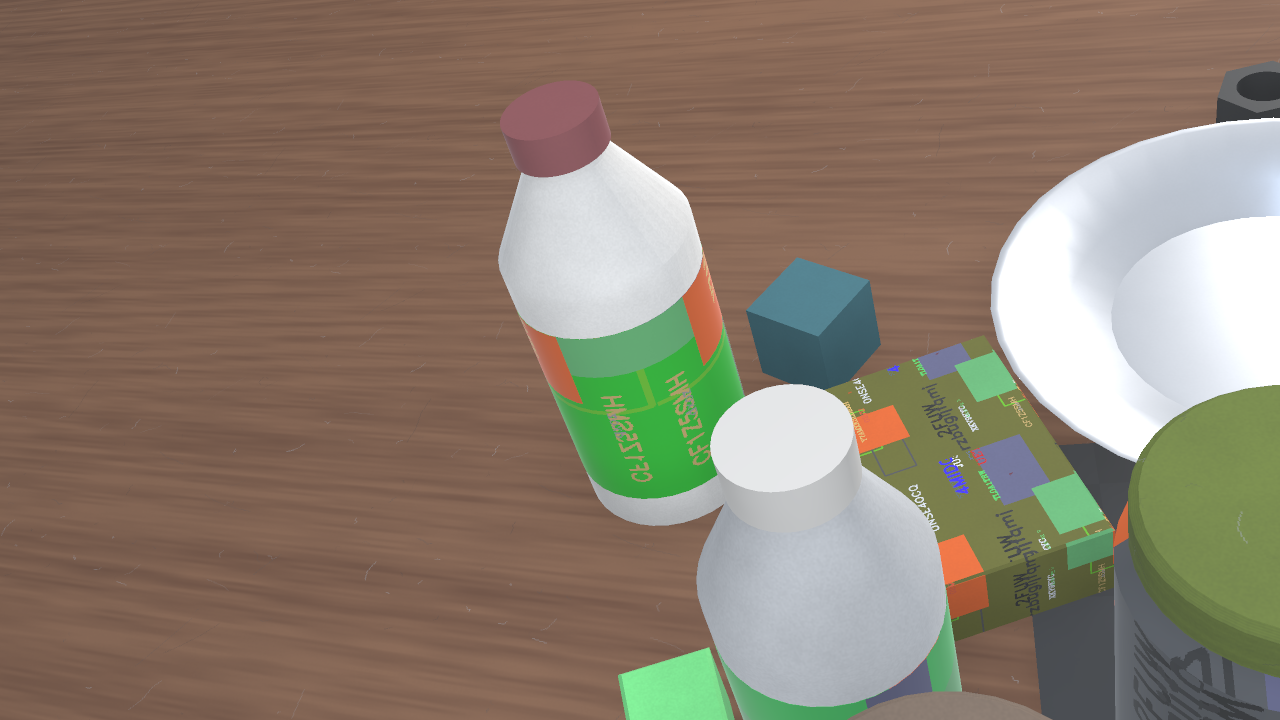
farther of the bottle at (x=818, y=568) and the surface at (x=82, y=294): The surface at (x=82, y=294).
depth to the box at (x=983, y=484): 38 cm.
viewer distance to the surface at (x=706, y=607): 29 cm.
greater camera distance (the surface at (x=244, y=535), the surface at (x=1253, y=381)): The surface at (x=244, y=535).
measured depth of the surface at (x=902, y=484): 39 cm.
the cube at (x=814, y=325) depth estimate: 45 cm.
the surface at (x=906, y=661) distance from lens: 28 cm.
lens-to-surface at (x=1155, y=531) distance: 25 cm.
